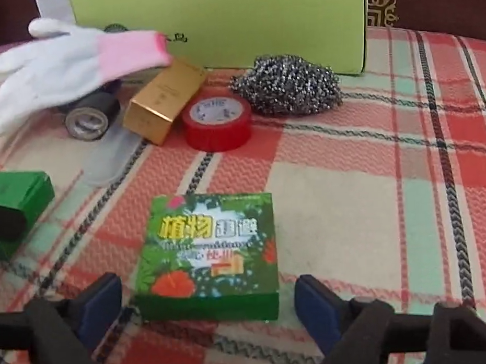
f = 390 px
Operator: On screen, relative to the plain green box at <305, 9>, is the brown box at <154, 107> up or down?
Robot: Down.
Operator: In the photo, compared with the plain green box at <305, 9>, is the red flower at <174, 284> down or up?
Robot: Down.
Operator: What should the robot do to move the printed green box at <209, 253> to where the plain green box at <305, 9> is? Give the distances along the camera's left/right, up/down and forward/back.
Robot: Right: 3.0 inches, then up: 6.7 inches, then forward: 4.4 inches.
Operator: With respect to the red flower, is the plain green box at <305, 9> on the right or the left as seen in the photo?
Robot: Right.
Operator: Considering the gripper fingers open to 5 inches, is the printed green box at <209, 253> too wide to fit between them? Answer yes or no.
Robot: No.
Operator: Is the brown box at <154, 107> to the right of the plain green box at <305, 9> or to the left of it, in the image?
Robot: Left.
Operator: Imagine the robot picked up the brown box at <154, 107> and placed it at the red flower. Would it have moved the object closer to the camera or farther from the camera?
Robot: Closer.
